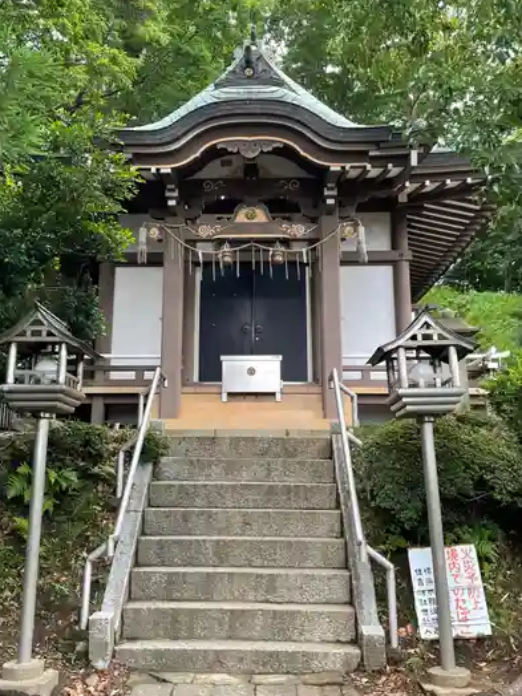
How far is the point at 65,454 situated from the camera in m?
6.34

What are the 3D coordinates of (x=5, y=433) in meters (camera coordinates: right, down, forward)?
(-2.61, 0.88, 6.59)

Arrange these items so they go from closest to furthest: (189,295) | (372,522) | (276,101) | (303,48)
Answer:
(372,522) → (276,101) → (189,295) → (303,48)

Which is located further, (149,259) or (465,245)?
(465,245)

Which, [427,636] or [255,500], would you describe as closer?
[427,636]

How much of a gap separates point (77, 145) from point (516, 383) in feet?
16.1

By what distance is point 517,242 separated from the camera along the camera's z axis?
553 cm

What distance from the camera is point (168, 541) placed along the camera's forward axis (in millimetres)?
5485

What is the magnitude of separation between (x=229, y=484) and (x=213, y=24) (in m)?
12.7

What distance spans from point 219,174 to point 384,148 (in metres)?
2.25

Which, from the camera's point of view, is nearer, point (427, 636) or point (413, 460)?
point (427, 636)

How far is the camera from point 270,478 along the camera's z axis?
253 inches

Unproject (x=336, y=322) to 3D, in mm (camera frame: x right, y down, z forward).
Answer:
(985, -343, 8518)

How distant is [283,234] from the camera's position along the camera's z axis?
881cm

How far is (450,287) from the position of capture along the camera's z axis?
22500mm

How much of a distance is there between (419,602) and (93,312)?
4.12 metres

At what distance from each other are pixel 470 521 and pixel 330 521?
1204mm

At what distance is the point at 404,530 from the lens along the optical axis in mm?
5683

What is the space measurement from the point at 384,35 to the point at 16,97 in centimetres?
523

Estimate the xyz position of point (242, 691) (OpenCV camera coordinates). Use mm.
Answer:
(-122, 2181, 4226)

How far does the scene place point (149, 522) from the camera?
575 cm

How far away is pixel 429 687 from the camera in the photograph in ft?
14.2

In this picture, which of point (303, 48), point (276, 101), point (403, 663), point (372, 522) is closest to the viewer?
point (403, 663)
